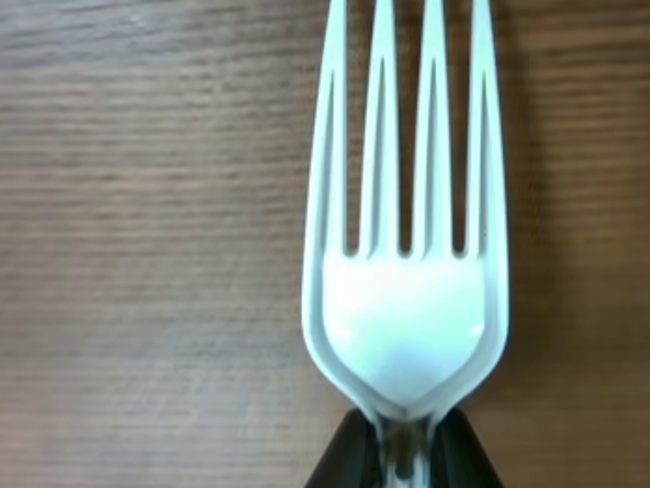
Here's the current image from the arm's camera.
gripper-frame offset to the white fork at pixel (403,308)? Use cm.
The white fork is 0.0 centimeters to the left, 2.3 centimeters up and 0.2 centimeters forward.

